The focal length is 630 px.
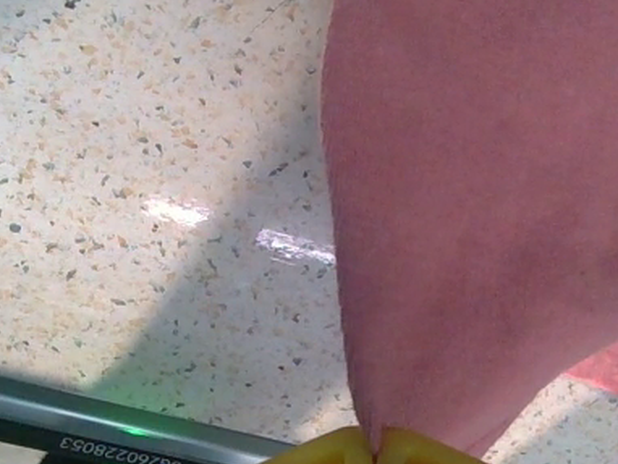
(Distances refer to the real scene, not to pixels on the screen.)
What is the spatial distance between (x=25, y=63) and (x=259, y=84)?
2.79 inches

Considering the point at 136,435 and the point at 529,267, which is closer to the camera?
the point at 529,267

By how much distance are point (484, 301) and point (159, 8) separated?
132 millimetres

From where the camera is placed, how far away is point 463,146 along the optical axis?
0.185m

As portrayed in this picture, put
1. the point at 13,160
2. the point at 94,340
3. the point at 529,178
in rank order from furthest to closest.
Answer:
the point at 94,340
the point at 13,160
the point at 529,178

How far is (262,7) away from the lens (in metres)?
0.189

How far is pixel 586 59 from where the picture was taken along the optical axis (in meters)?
0.175

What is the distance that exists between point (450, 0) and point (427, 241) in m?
0.070

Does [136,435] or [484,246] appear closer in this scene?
[484,246]

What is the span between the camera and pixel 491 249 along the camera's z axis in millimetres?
192

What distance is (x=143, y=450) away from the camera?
0.247 metres

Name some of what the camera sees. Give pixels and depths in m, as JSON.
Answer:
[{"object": "cloth", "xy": [544, 136], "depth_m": 0.184}]

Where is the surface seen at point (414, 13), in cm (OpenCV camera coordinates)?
(3.0, -6.1, 17.4)

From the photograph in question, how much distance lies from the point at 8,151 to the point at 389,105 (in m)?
0.121

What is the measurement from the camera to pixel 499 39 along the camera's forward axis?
175 mm

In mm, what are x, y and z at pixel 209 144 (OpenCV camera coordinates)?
(-31, -28, 205)

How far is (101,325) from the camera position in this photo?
0.229m

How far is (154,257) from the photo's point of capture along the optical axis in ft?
0.718
